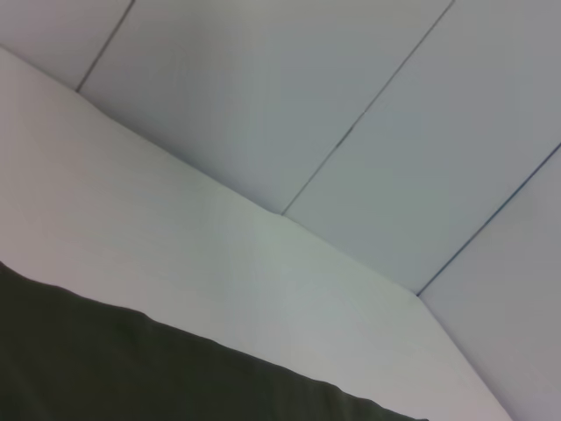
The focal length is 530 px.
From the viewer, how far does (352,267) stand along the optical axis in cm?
97.1

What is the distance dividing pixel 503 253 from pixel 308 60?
1.736 feet

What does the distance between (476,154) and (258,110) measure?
42.1 centimetres

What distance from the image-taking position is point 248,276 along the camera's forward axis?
63.8 centimetres

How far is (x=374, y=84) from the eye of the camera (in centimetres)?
84.7

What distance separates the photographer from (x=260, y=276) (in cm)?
66.5

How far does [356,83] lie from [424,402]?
1.554 ft

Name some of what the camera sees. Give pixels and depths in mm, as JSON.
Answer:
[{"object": "shirt", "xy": [132, 369], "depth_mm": 376}, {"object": "white panelled wall", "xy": [351, 105], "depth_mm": 858}]

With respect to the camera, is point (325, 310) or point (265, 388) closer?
point (265, 388)

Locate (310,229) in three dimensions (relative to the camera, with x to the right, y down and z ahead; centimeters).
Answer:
(6.5, 2.7, 96.9)

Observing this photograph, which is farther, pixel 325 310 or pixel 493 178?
pixel 493 178

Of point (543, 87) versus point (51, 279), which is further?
point (543, 87)

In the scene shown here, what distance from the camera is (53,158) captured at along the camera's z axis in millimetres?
558

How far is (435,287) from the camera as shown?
3.627ft

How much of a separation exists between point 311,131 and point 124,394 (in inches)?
23.43

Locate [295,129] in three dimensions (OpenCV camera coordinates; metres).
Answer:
(0.034, -0.137, 0.857)

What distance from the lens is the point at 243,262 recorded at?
662mm

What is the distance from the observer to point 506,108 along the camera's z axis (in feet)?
3.060
